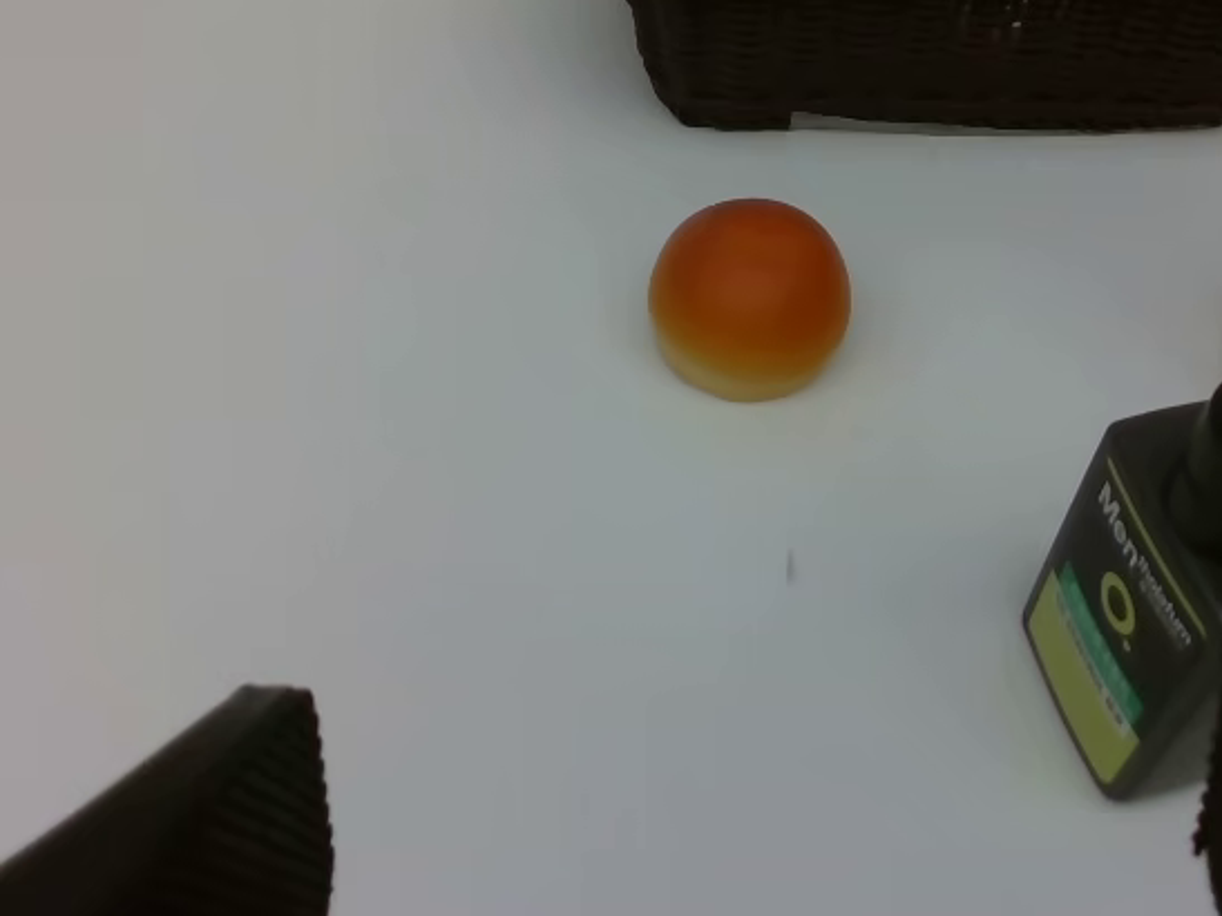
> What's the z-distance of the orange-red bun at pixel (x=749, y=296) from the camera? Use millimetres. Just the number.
421
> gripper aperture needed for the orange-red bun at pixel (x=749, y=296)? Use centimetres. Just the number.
6.5
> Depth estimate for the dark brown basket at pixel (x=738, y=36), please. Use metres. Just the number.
0.476
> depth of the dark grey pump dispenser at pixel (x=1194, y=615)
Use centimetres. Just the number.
30.8
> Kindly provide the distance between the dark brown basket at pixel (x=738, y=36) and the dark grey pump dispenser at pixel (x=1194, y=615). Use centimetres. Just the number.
26.3
